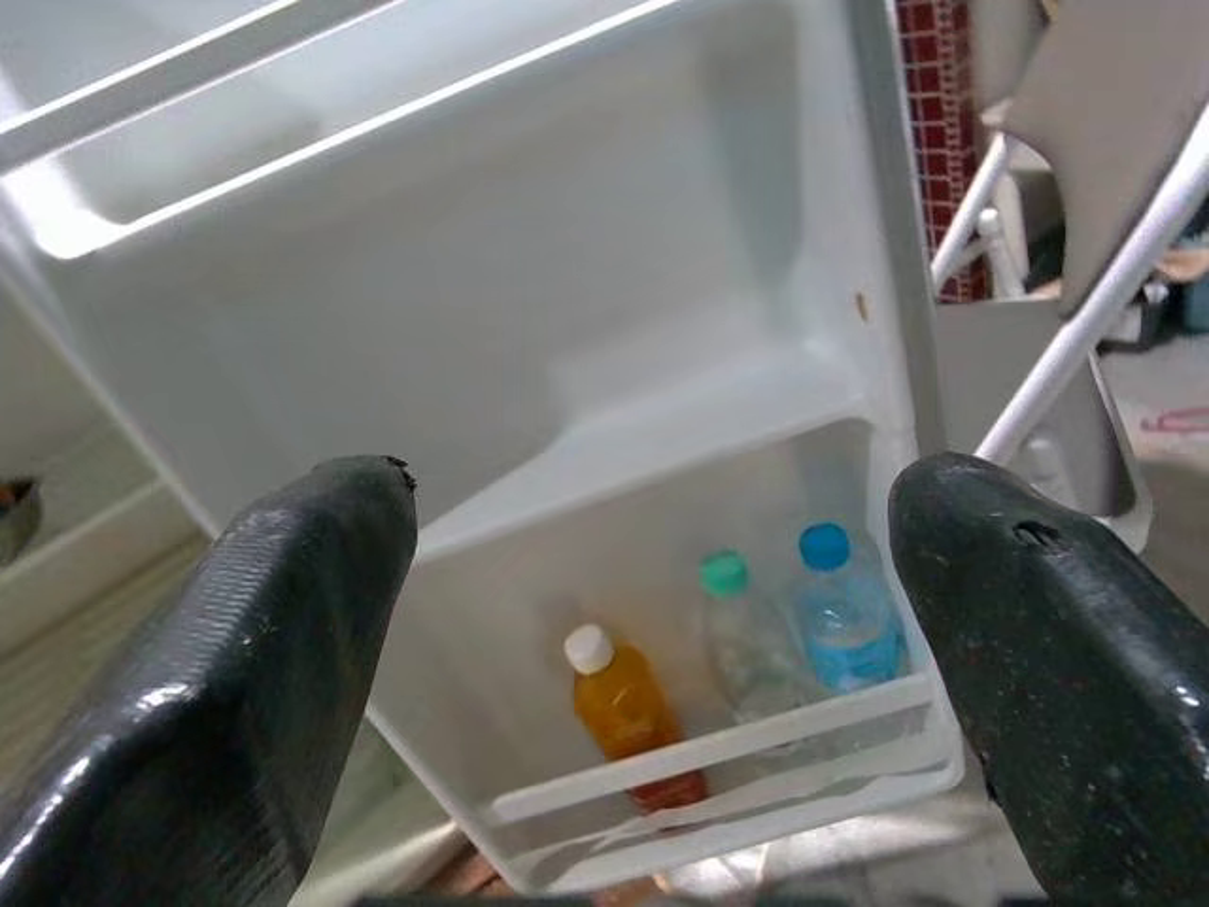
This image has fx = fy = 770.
The blue bottle at (845, 613) lies at a distance from the fridge at (246, 165) of about 0.433 meters.
The span of the blue bottle at (845, 613) from edge to edge is 0.064 meters.
The distance from the camera to the fridge is 0.348 meters.
